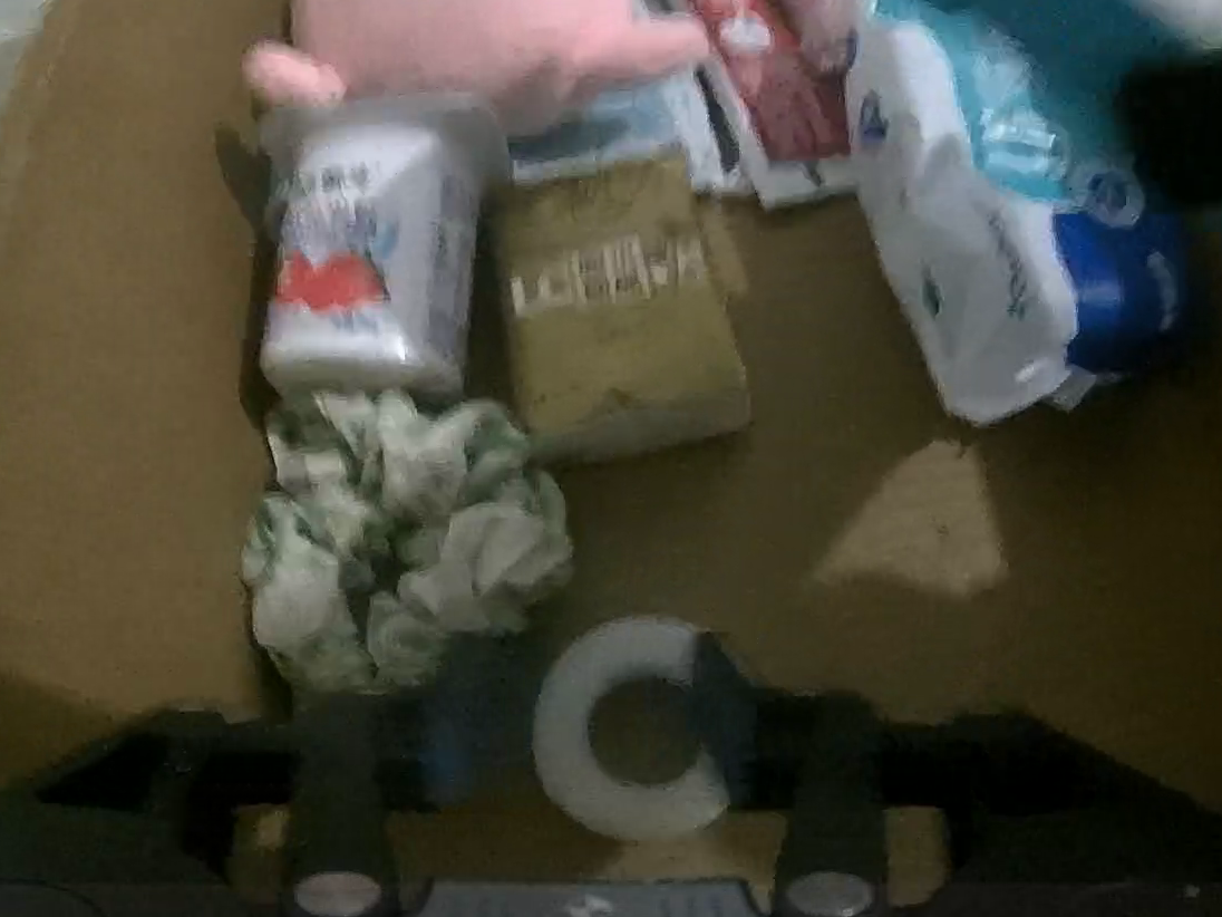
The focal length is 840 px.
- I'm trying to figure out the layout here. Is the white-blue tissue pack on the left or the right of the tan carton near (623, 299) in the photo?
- right
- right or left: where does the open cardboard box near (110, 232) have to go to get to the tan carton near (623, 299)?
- right
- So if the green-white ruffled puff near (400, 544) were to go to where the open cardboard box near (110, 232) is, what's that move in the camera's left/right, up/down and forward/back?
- left: 5.7 cm, up: 6.4 cm and back: 2.6 cm
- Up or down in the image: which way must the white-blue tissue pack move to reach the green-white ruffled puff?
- down
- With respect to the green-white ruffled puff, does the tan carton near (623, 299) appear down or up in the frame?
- up
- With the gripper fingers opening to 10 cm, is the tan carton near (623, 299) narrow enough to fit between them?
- yep
